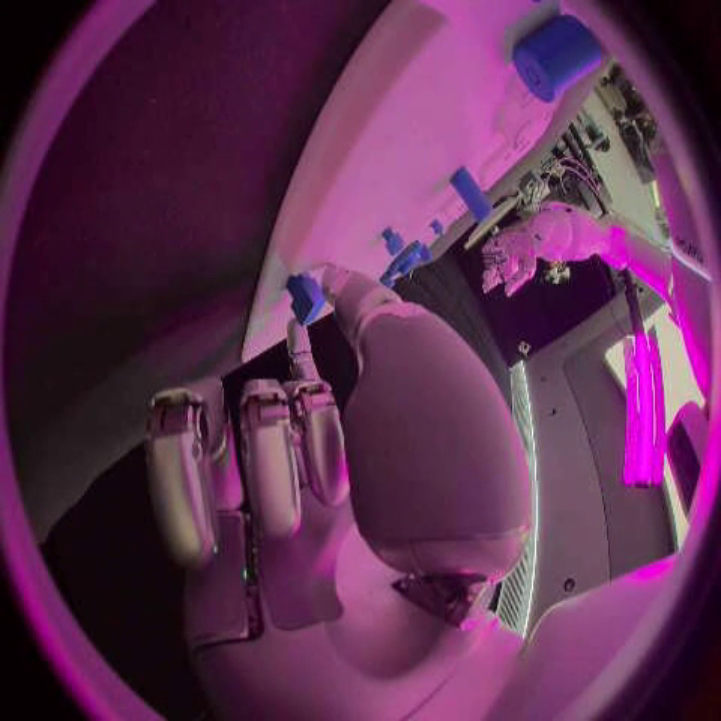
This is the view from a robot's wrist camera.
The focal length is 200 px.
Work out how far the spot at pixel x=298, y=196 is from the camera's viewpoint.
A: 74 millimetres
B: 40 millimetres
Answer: A
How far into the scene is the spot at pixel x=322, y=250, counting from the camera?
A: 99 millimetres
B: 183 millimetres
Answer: A
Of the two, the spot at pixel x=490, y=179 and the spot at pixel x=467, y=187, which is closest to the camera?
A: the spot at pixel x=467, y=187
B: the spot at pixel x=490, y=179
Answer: A
